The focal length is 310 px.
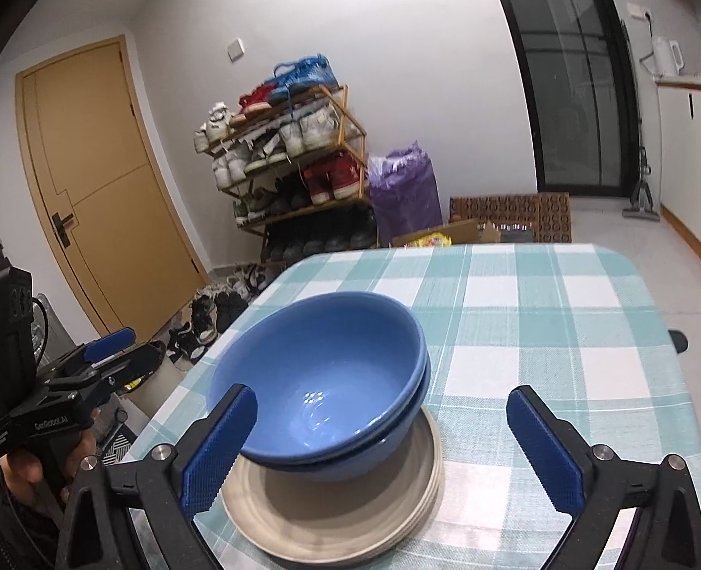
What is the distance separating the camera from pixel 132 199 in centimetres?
159.0

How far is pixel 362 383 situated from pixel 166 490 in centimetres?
22.7

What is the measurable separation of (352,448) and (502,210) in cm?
113.0

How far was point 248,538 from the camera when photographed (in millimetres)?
162

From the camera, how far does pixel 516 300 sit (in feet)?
1.21

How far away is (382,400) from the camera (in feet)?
0.80

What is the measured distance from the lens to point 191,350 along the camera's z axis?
1.29 meters

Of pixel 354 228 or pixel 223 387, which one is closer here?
pixel 223 387

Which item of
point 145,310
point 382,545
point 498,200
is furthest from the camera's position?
point 145,310

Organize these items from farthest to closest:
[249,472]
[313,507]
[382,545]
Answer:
[249,472], [313,507], [382,545]

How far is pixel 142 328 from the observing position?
1.70 meters

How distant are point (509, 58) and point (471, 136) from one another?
14.31 inches

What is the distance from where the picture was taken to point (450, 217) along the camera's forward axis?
3.812ft

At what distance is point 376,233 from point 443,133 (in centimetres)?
47.9

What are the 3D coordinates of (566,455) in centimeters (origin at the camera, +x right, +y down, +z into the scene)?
(5.6, 4.5, 5.6)

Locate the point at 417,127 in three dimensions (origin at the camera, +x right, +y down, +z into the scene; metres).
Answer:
(0.246, -0.621, 1.061)

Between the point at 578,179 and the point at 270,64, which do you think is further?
the point at 578,179

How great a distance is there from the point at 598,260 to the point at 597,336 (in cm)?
18.5

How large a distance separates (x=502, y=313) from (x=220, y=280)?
215.9 centimetres

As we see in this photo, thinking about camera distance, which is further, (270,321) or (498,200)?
(498,200)

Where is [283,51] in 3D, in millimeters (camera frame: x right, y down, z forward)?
(-337, -1061, 1061)

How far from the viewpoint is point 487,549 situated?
0.464ft

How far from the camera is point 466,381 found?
11.41 inches
